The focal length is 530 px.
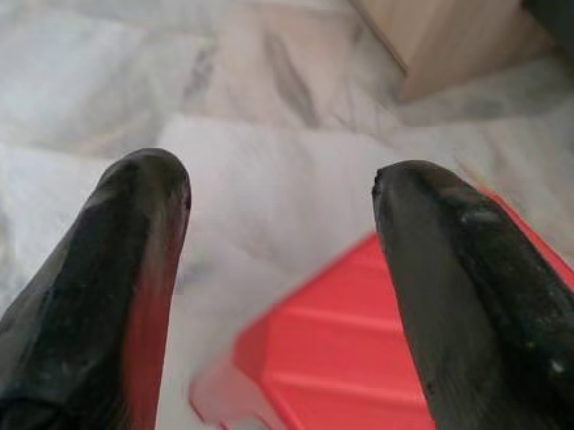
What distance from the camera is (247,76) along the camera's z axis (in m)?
1.05

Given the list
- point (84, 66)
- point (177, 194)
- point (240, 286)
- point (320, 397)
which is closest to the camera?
point (177, 194)

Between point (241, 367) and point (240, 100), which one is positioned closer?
point (241, 367)

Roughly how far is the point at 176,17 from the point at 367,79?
0.42m

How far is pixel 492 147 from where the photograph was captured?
1048 mm

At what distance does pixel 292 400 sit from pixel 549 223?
77.8cm

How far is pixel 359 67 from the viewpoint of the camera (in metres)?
1.09

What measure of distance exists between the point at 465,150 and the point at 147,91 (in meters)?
0.63

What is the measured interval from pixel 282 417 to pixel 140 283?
0.35 m

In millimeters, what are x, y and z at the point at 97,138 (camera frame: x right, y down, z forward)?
(-351, -141, 959)

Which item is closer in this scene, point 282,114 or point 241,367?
point 241,367

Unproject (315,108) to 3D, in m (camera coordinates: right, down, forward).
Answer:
(0.054, -0.211, 1.040)

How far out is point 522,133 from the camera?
3.518 ft

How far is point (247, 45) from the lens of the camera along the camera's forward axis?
3.566 feet

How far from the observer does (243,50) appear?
42.48 inches

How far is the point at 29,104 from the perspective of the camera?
3.195ft

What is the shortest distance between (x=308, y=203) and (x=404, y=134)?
0.25 meters

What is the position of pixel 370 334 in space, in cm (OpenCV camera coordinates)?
(6.2, 9.1, 41.1)

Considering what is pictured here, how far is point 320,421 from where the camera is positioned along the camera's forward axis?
0.38 meters

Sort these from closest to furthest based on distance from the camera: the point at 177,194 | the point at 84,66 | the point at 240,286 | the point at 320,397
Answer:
the point at 177,194 → the point at 320,397 → the point at 240,286 → the point at 84,66

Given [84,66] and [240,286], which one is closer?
[240,286]

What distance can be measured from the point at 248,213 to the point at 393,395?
0.57 metres

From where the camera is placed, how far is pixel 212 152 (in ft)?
3.19
